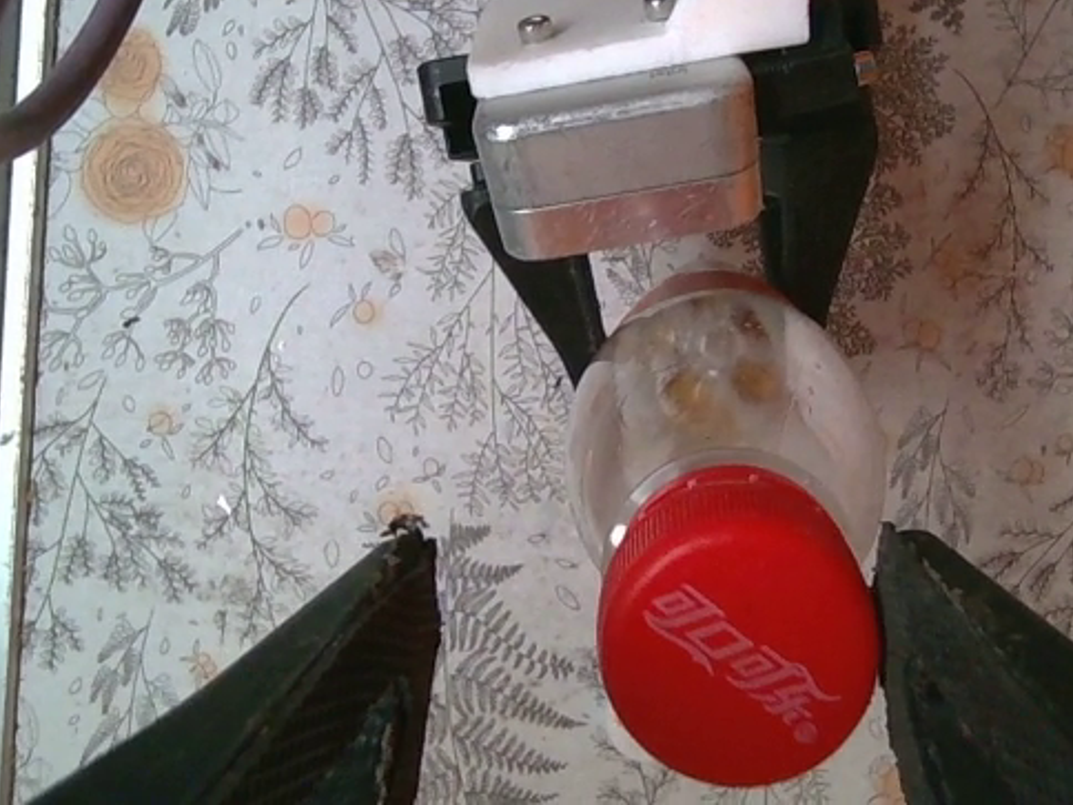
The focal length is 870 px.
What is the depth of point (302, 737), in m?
0.061
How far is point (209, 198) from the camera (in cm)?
32.8
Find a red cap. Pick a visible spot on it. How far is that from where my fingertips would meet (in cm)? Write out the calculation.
Where the fingertips would meet: at (651, 570), depth ≈ 9.6 cm
Red cap: at (741, 637), depth ≈ 8.9 cm
Ahead = object depth − fingertip depth = 8.9 − 9.6 = -0.7 cm
Right of the fingertips ≈ 0.9 cm
Down from the fingertips ≈ 0.5 cm
Total distance = √(ahead² + right² + down²) = √((-0.7)² + 0.9² + 0.5²) = 1.2 cm
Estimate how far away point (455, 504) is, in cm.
33.3
